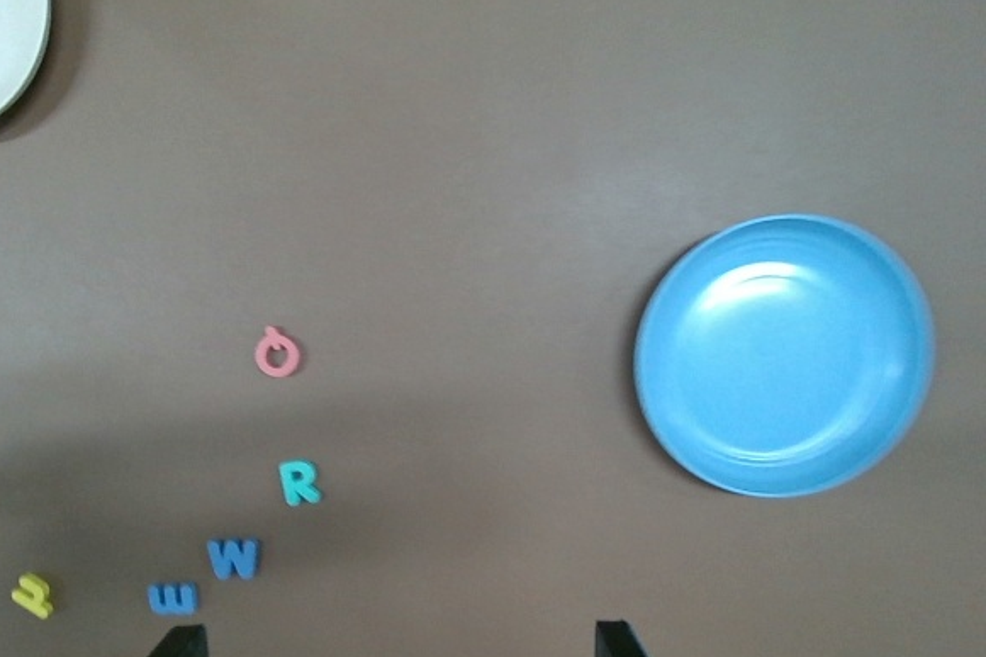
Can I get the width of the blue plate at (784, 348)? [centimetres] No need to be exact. 20
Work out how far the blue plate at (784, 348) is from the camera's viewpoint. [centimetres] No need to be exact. 47
